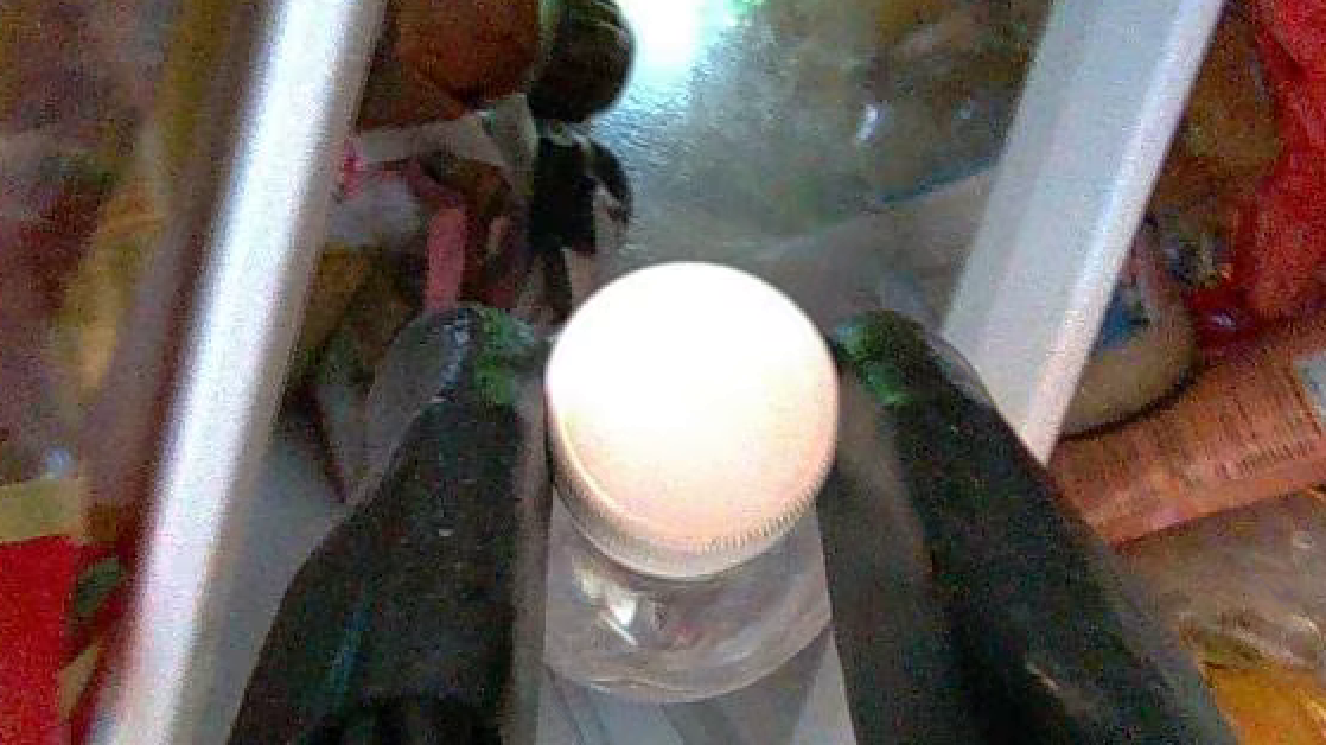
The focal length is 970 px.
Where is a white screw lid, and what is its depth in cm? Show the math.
Position in the image: (691, 378)
Edges: (682, 263), (706, 575)
Size in pixels = sqrt((706 - 682)^2 + (575 - 263)^2) = 313 px
Physical size: about 2.9 cm
Depth = focal length * physical size / size in pixels = 970 * 2.9 / 313 = 9.0 cm
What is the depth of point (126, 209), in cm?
13.5
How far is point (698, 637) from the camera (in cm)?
11.5
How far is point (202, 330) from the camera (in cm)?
14.7
